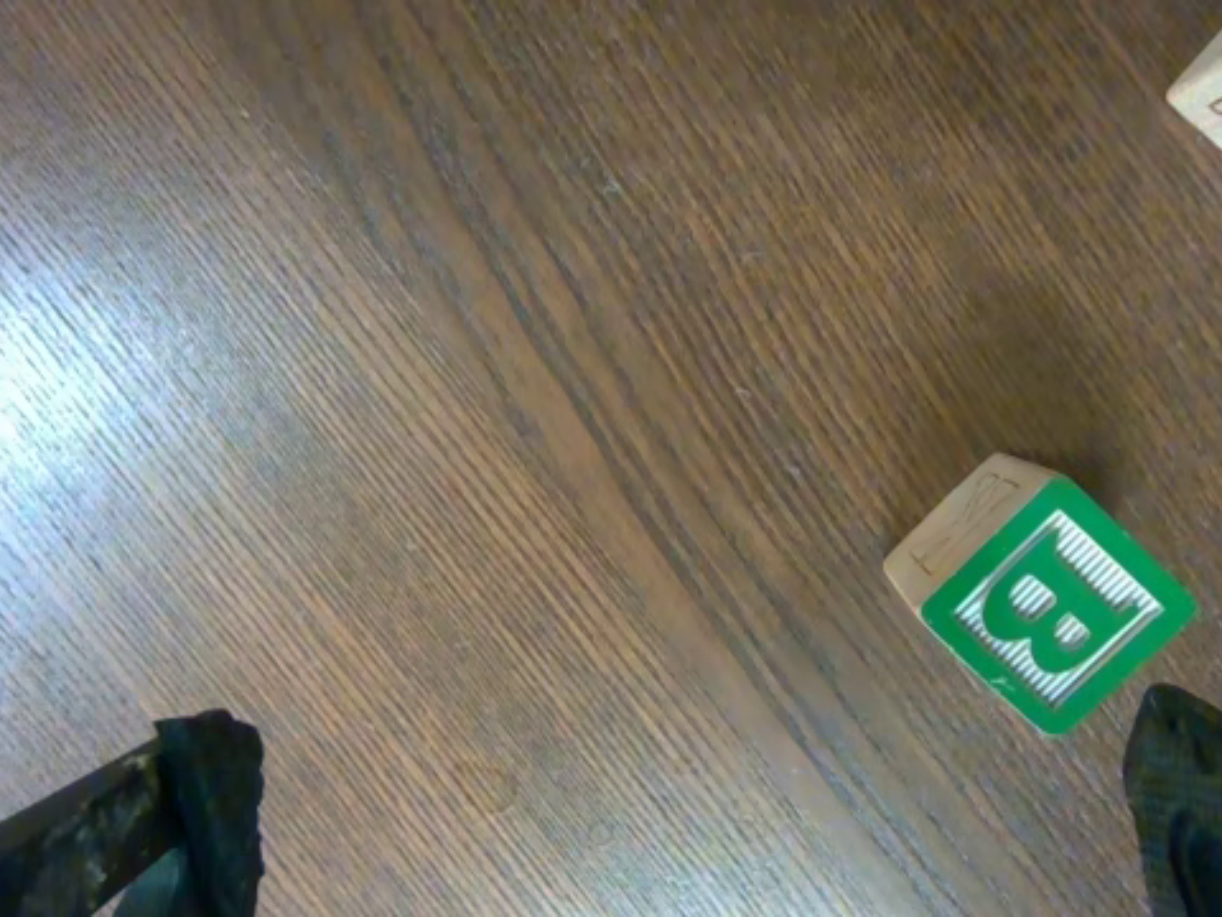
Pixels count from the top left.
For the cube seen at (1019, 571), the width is 4.9 cm.
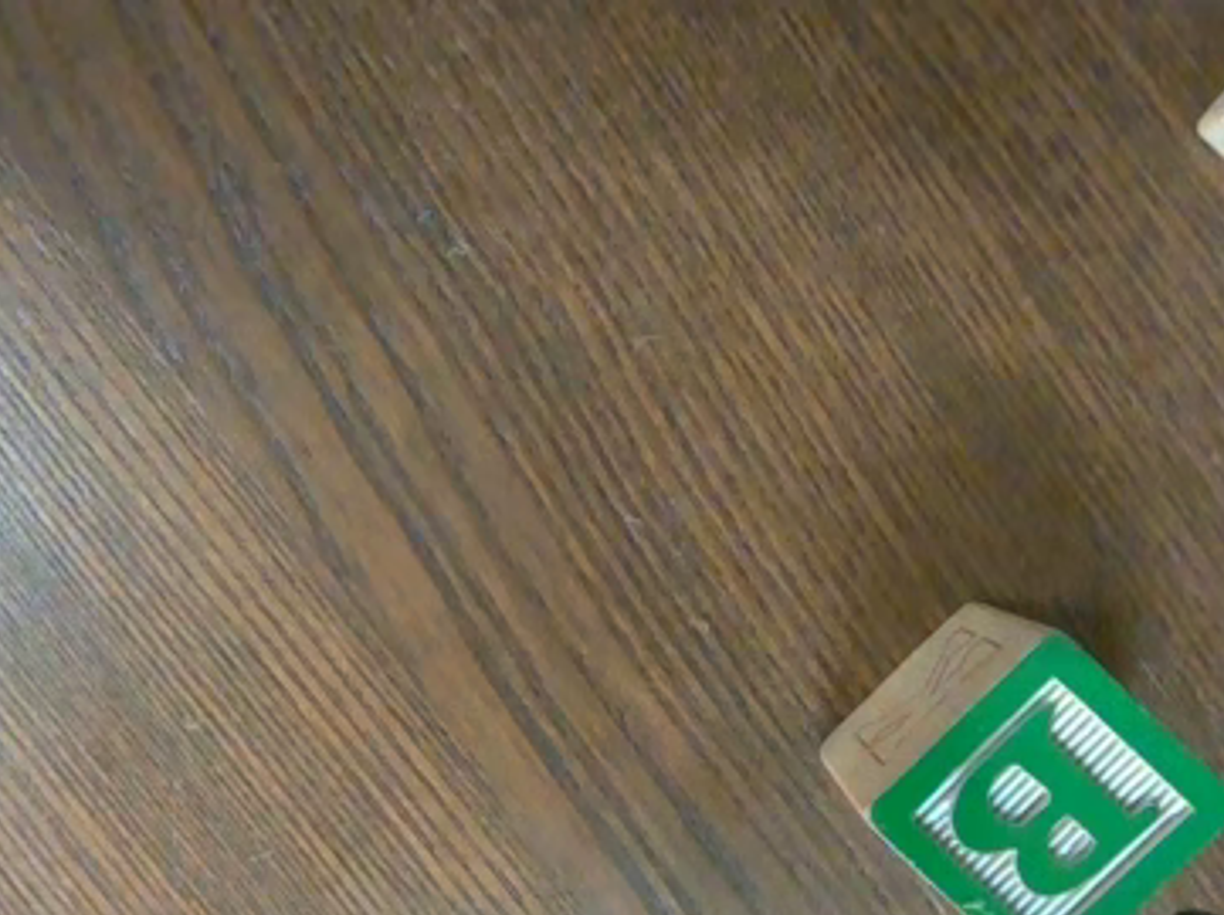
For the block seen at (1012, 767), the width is 3.9 cm.
